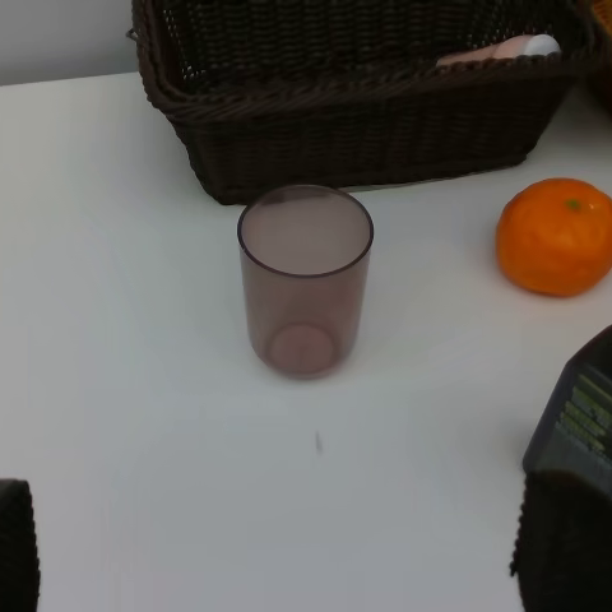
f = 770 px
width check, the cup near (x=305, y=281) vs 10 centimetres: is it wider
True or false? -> false
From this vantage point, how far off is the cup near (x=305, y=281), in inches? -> about 14.8 inches
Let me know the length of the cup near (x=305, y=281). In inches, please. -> about 4.4 inches
